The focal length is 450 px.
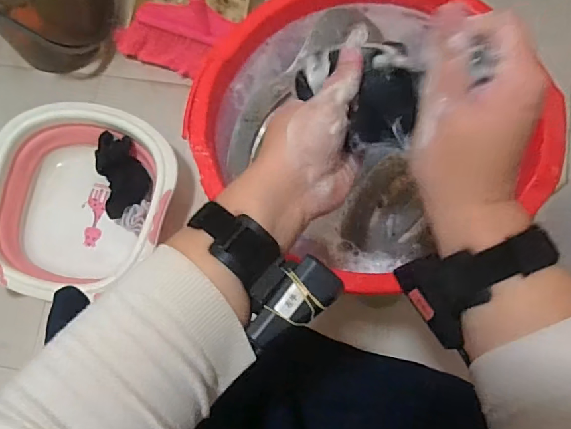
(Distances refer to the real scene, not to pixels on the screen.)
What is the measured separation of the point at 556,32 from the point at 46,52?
0.970 meters

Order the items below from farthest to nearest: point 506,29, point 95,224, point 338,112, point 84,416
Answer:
point 95,224 > point 338,112 > point 506,29 > point 84,416

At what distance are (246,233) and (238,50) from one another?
0.318m

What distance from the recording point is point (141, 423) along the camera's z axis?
0.772ft

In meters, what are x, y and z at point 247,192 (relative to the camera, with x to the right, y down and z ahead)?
(-0.027, -0.012, 0.299)

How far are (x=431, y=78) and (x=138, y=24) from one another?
74.1 centimetres

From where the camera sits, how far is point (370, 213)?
1.596 feet

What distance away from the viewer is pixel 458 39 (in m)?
0.277

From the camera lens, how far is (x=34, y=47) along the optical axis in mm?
809

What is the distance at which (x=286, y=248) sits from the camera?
31.1 centimetres

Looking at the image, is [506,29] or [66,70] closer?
[506,29]

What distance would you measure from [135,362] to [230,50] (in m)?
0.388

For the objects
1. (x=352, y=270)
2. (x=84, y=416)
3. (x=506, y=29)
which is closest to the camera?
(x=84, y=416)

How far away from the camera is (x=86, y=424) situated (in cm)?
22.2

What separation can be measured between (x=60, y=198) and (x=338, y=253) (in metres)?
0.587

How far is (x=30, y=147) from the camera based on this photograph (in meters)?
0.771

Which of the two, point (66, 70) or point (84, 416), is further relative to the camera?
point (66, 70)

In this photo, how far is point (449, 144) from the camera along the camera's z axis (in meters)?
0.288

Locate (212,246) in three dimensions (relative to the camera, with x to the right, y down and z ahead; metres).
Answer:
(-0.048, 0.022, 0.280)

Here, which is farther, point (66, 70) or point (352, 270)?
point (66, 70)

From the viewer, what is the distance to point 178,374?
0.252 meters

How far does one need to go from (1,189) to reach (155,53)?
38.6cm

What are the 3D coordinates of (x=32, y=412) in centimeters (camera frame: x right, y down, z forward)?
(-13.9, 10.8, 21.7)
